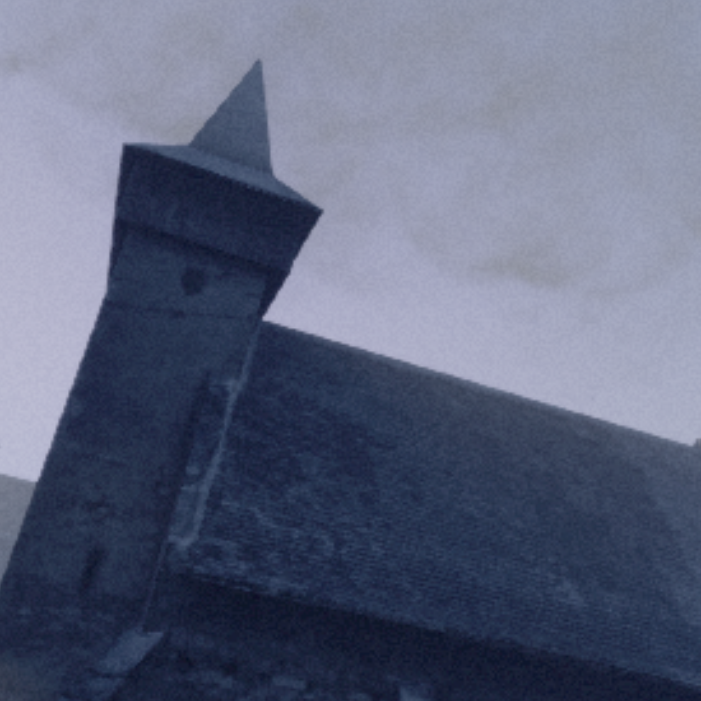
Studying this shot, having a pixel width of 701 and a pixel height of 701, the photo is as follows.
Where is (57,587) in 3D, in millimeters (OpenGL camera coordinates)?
(-5158, -4188, -14744)

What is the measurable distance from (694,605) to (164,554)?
35.3ft

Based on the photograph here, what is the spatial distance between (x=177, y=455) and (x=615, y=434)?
11249 millimetres

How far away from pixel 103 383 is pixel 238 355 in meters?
2.72

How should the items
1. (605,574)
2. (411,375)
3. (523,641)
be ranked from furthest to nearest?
(411,375) > (605,574) > (523,641)

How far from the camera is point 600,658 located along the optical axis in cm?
1418

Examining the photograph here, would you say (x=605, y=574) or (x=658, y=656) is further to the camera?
(x=605, y=574)

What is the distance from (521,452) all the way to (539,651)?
569 cm

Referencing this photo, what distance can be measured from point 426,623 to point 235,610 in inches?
121

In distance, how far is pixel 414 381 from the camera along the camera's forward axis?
19523 millimetres

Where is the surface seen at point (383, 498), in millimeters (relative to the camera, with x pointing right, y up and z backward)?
(662, -2859, -15831)

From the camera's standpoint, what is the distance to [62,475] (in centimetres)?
1536

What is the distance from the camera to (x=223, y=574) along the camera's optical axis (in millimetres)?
12625

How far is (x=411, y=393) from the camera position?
19064 mm

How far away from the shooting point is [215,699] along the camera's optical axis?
12682 millimetres

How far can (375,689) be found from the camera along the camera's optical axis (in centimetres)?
1339

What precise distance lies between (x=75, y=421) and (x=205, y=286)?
12.5 ft

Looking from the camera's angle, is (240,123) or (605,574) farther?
(240,123)

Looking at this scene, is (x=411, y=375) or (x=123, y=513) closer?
(x=123, y=513)

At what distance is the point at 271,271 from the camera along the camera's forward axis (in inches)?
704

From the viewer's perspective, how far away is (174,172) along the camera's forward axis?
17.7 meters

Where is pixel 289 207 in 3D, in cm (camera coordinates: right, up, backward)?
(-134, 319, -1822)

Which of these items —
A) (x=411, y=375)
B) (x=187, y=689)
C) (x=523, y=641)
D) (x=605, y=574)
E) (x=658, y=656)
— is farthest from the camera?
(x=411, y=375)
